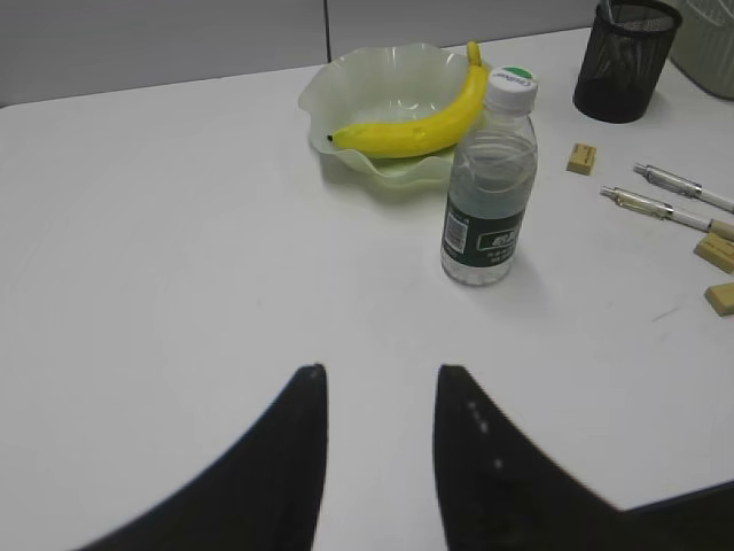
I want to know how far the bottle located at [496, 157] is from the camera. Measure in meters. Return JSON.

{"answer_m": 0.370}

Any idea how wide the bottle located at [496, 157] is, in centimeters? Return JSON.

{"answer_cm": 5.6}

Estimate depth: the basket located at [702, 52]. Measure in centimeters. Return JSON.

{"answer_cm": 63.0}

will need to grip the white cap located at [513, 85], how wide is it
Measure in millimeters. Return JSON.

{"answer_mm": 30}

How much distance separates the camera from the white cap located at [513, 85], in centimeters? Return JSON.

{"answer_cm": 34.7}

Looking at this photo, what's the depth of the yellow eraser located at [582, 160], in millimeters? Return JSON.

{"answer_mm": 547}

